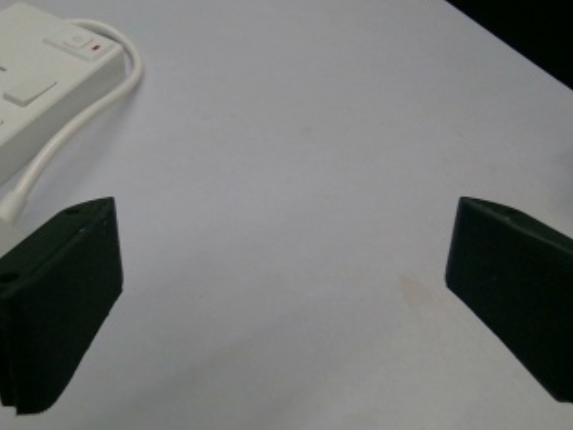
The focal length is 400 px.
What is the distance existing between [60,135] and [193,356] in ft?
0.446

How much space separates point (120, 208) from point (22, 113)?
76 millimetres

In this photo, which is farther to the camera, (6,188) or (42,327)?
(6,188)

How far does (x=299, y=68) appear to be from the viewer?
35.7 centimetres

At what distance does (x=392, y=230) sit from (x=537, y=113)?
0.289 metres

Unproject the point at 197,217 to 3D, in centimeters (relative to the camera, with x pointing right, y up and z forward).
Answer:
(-5.2, -0.2, 22.8)

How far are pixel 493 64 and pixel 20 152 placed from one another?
0.504m

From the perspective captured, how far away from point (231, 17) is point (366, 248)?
0.273 m

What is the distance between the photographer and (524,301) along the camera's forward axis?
3.26 inches

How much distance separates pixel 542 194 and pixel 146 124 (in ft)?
1.071

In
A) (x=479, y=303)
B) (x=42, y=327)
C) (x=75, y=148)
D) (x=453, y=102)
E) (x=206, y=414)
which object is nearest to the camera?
(x=42, y=327)

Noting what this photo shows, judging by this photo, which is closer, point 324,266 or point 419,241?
point 324,266

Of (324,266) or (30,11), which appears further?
(30,11)

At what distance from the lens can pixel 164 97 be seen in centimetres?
28.4

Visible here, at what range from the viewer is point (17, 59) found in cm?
23.4

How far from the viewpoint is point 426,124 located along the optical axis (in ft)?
1.180

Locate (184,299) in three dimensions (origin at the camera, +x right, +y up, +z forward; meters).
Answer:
(-0.052, -0.043, 0.196)

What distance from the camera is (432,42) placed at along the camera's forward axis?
474 millimetres

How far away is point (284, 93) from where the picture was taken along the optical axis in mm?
327

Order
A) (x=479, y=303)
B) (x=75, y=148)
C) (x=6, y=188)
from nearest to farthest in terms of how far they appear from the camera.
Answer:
(x=479, y=303)
(x=6, y=188)
(x=75, y=148)

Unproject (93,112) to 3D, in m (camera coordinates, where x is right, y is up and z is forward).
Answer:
(-0.115, 0.061, 0.226)

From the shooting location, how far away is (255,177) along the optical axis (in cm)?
25.9

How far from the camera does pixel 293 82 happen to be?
13.41 inches
